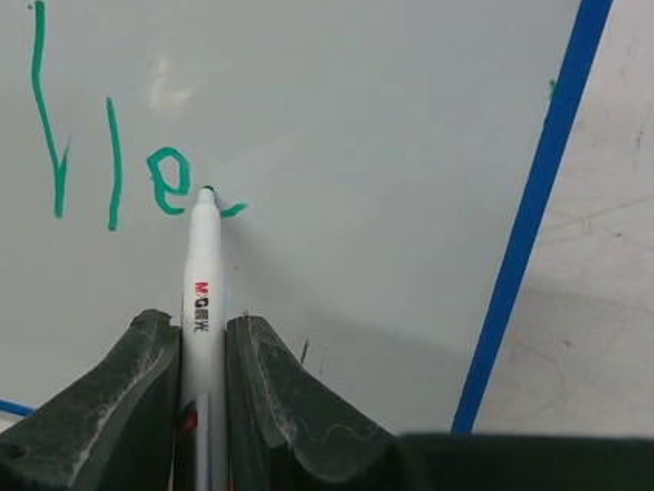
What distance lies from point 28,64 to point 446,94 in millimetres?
109

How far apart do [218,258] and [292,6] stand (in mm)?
61

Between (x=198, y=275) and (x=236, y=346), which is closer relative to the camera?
(x=236, y=346)

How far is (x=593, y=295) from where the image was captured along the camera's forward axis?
0.302 meters

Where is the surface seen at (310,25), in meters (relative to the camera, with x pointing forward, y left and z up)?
(0.153, 0.004, 0.050)

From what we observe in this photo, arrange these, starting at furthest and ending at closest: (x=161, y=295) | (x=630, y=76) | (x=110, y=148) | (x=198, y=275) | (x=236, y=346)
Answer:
1. (x=630, y=76)
2. (x=161, y=295)
3. (x=110, y=148)
4. (x=198, y=275)
5. (x=236, y=346)

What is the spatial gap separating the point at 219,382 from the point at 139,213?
8.5 centimetres

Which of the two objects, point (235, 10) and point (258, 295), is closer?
point (235, 10)

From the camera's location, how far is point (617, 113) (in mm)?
334

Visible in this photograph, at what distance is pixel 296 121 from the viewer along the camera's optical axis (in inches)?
6.59

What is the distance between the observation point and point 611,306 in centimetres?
30.0

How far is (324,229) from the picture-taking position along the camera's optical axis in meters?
0.183

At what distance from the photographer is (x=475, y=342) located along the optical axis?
19.7cm

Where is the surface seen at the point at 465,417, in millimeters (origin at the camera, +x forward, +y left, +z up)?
(214, -41, -53)

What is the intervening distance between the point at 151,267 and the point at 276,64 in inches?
3.05

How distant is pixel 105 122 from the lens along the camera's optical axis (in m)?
0.176

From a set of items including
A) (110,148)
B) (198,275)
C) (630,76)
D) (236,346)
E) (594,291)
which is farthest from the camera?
(630,76)

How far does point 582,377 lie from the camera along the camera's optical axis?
28.9 centimetres

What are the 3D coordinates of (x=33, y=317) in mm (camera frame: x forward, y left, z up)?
(224, 104, -25)

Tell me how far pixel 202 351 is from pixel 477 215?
0.081m

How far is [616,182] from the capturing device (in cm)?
32.2

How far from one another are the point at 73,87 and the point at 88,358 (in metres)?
0.104

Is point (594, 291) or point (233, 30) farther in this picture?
point (594, 291)
